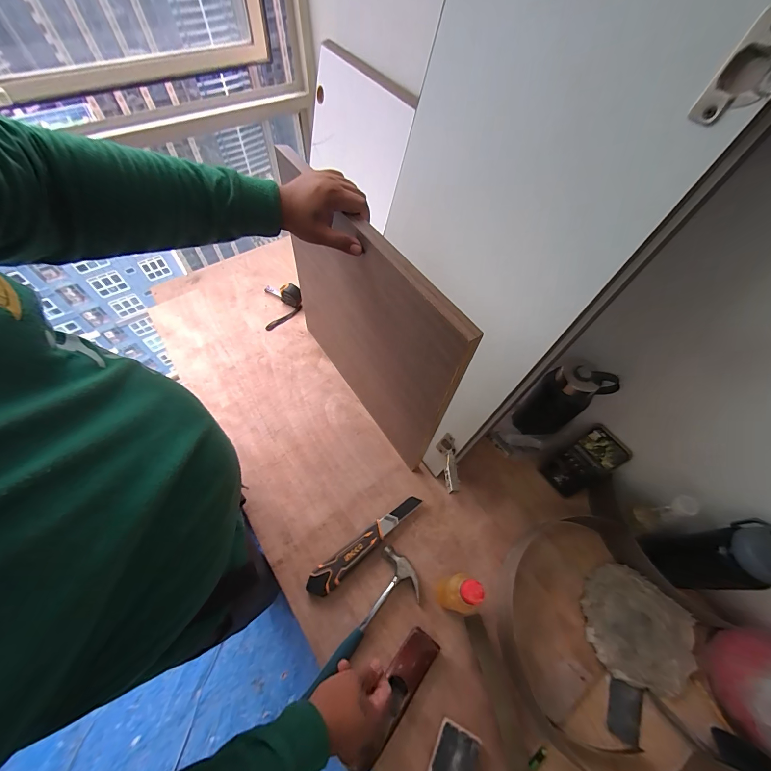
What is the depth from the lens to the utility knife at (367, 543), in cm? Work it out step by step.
Opposite edges: (309, 593), (418, 498)
Real span parallel to the image plane ≈ 27.4 cm
Span in pixels = √((418 − 309)² + (593 − 498)²) = 145 px
Focal length ≈ 340 px
Distance from the camera = focal length × real span / span in pixels = 340 × 27.4 / 145 = 64.2 cm
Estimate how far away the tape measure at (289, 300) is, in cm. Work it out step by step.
Opposite edges: (269, 286), (269, 331)
Real span parallel to the image plane ≈ 12.2 cm
Span in pixels = 331 − 286 = 45 px
Distance from the camera = focal length × real span / span in pixels = 340 × 12.2 / 45 = 92.2 cm
